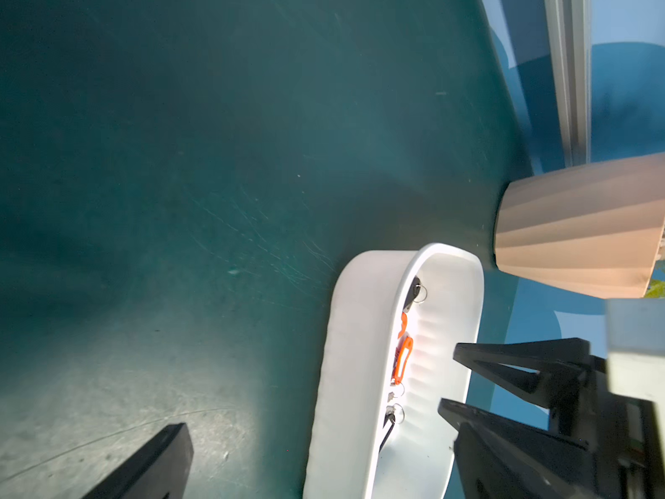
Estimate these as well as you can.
Along the gripper's pointing direction, would the ribbed peach flower pot at (x=582, y=220) lie beyond a 60 cm advance?
no

Need the left-right offset of the ribbed peach flower pot at (x=582, y=220) wrt the fingertips. Answer in centimeters. Tell me briefly.
Maybe 33.3 cm right.

